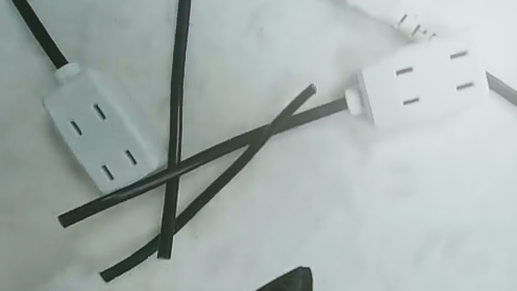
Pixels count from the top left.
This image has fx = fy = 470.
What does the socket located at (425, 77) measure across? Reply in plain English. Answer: Around 2.9 cm, I'd say.
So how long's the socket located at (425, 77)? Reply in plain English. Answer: 5.4 cm or so.
